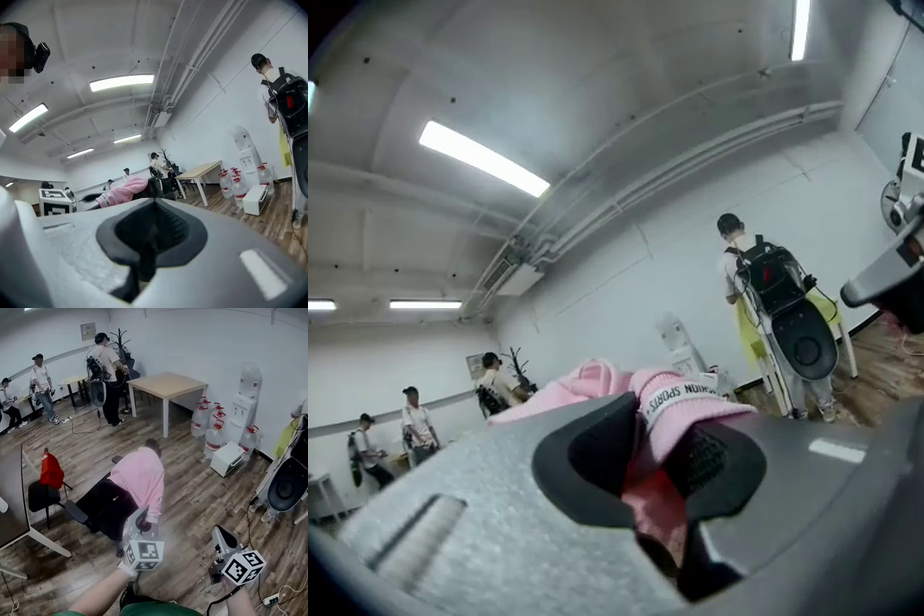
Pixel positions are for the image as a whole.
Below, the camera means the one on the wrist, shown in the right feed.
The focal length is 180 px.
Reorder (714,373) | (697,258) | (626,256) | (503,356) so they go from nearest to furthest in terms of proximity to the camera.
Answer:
(714,373), (697,258), (626,256), (503,356)

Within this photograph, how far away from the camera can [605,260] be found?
2.852 m

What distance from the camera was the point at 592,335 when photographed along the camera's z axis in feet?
9.798

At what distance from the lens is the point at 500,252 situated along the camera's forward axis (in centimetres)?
241.6

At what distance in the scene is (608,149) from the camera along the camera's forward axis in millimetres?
2044

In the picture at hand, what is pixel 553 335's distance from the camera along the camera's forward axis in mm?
3450

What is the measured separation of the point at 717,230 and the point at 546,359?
3.737 metres

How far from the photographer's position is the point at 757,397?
5.015 ft

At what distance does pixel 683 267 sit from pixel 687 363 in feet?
4.039

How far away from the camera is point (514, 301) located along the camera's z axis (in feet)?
13.600

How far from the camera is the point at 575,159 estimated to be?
2208 mm

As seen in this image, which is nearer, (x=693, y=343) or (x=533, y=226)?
(x=693, y=343)

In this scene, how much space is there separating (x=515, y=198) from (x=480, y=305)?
2.583m

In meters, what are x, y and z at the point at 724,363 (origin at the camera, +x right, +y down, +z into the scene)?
(1.342, 0.703, 1.967)

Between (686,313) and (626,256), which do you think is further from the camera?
(626,256)

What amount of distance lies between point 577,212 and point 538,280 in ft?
5.277

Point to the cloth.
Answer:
(682, 406)

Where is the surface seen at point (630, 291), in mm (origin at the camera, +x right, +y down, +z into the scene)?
(215, -238, 2629)
